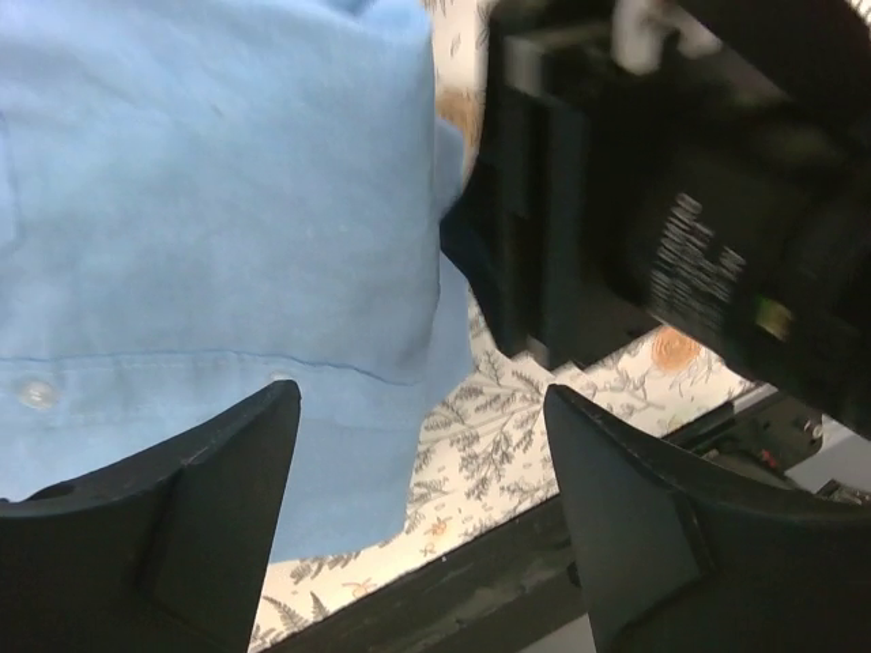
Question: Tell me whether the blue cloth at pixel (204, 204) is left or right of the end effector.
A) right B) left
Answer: B)

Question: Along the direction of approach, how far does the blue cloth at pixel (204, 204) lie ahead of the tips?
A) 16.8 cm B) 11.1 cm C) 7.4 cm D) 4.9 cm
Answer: C)

